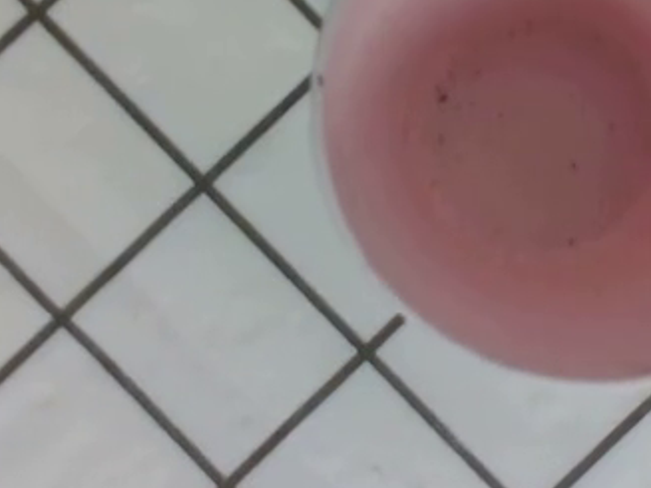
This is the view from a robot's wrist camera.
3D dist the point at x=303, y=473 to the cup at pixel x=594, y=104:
11.4 cm.
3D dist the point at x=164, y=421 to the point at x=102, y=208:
5.4 cm.
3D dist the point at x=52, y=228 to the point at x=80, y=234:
0.7 cm.
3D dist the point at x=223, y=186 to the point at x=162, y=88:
2.8 cm.
